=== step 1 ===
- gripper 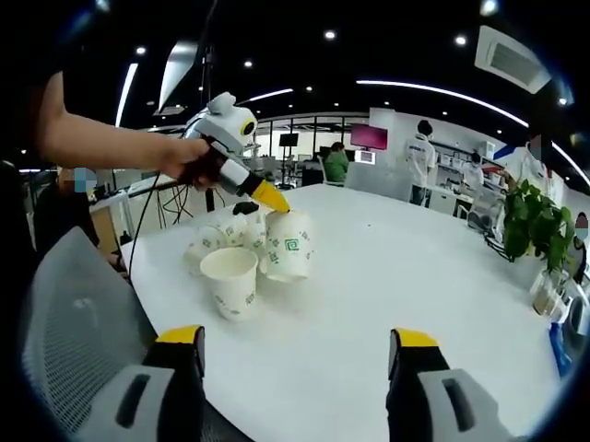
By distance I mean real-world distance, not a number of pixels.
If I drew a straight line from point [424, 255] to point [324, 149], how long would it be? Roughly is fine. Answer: 4.4 m
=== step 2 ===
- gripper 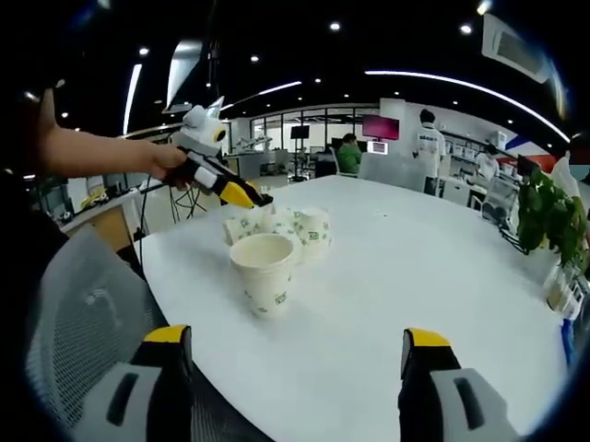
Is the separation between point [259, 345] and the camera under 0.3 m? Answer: Yes
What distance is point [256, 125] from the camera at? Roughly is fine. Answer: 5.1 m
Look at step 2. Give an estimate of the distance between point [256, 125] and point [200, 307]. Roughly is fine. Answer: 6.1 m
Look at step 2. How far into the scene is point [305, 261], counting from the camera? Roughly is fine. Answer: 0.4 m
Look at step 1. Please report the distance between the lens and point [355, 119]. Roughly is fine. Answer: 4.5 m
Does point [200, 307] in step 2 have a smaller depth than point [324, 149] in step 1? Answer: Yes
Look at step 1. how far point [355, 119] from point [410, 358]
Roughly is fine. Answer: 5.8 m
